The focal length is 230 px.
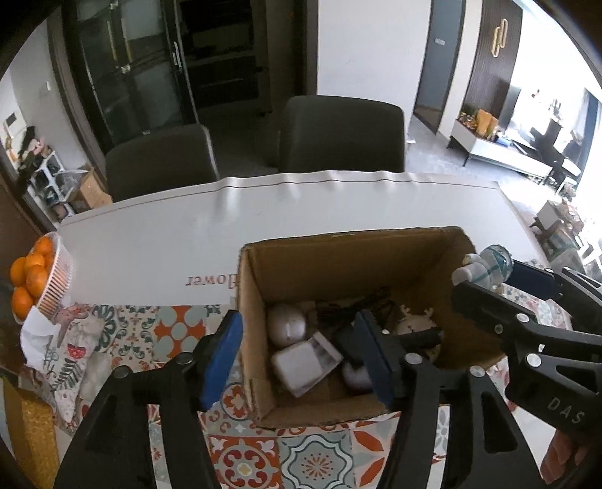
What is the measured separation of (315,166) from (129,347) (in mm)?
636

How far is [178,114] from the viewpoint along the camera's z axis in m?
1.111

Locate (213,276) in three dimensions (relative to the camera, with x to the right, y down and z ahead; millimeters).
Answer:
(-137, 33, 357)

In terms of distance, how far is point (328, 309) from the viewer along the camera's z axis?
0.302m

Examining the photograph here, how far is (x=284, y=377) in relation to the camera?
22.4cm

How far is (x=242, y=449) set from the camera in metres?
0.213

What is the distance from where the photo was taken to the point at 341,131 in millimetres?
583

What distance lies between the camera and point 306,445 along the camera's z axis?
219mm

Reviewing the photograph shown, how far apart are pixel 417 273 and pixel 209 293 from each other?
305 mm

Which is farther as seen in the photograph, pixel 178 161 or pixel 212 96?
pixel 212 96

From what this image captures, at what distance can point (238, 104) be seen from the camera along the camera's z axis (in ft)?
8.555

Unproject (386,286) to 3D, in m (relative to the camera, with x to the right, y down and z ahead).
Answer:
(0.120, 0.041, 0.299)

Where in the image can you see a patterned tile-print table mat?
(312, 462)

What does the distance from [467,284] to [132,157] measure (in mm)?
707

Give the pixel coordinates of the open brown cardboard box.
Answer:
(252, 301)

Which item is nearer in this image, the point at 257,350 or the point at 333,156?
the point at 257,350

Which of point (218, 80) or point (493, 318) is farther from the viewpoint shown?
point (218, 80)

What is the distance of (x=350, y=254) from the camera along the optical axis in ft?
0.733

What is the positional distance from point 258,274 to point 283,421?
144mm
